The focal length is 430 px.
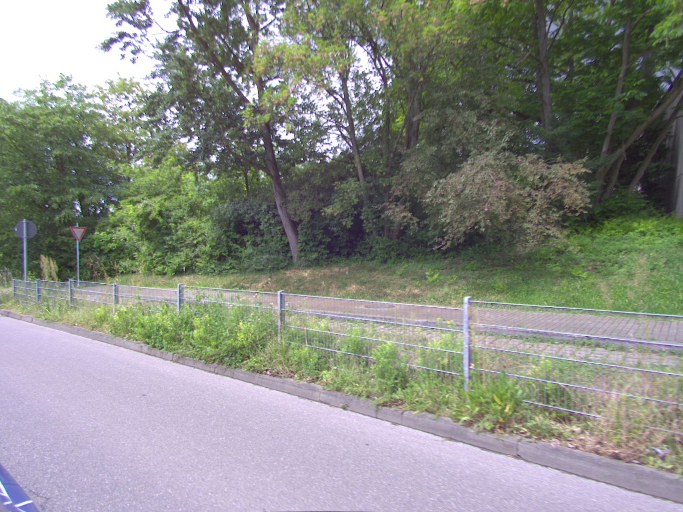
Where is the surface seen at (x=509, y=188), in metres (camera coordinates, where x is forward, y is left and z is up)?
(10.16, -3.96, 1.55)

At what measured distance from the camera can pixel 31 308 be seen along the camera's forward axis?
11.7m

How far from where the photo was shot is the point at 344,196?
575 inches

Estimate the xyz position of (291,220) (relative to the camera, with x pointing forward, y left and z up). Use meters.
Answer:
(16.59, 1.98, 1.36)

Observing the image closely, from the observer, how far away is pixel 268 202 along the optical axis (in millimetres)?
17712

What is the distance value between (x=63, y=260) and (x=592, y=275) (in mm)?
26003

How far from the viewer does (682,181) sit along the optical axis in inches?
864

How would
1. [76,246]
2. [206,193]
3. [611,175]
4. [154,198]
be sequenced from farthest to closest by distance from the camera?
[76,246]
[154,198]
[206,193]
[611,175]

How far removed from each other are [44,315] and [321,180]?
887 cm

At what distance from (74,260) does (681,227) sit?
27687 millimetres

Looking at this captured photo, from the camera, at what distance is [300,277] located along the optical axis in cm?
1491

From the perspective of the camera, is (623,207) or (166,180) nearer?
(623,207)

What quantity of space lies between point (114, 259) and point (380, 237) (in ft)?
54.9

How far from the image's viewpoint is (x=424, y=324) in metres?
8.37

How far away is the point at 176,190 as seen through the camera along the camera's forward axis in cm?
2194

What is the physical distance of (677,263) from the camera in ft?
33.0

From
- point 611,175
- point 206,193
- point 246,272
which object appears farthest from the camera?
point 206,193

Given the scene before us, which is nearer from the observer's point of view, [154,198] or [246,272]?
[246,272]

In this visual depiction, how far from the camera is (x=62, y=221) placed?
23229 millimetres

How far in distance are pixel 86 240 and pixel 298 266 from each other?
15.2m

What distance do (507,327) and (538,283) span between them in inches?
155

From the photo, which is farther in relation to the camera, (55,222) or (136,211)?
(55,222)

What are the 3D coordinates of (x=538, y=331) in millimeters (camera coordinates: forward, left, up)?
(7016, -3182, -1192)
